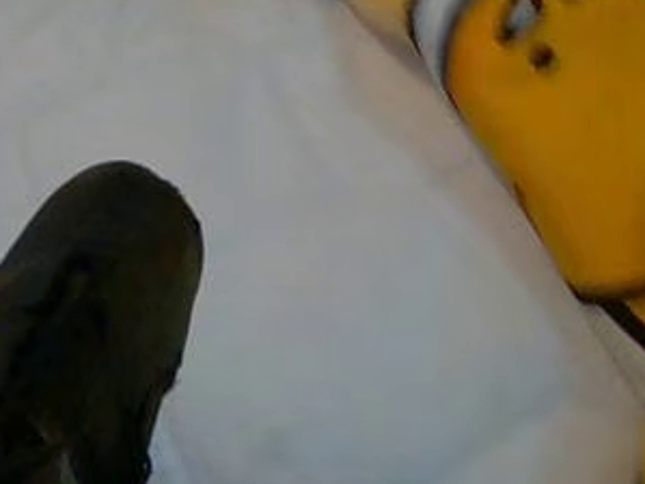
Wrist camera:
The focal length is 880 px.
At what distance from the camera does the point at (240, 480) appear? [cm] 27.8 cm
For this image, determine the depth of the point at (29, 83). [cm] 41.0 cm
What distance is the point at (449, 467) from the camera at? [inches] 10.2 in
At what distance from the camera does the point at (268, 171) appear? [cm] 33.9 cm
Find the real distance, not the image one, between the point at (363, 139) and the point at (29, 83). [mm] 168 mm
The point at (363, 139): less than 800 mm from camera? yes
